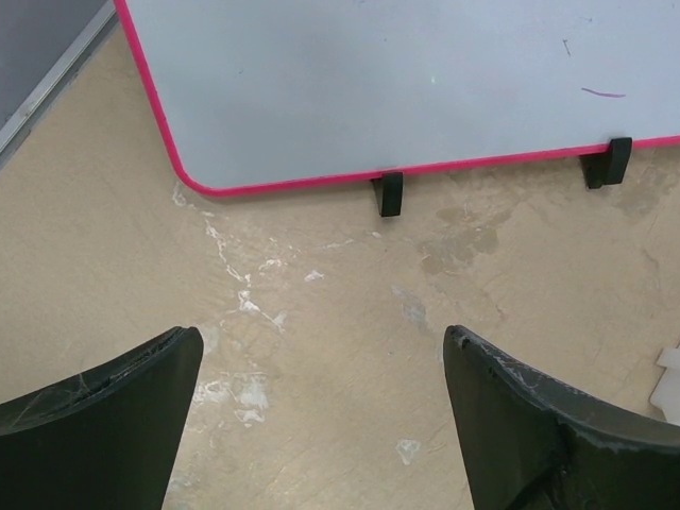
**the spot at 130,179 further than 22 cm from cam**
Yes

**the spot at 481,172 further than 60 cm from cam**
No

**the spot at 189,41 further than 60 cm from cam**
No

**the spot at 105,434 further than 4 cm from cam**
Yes

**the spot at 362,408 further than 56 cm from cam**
No

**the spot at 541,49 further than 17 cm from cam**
Yes

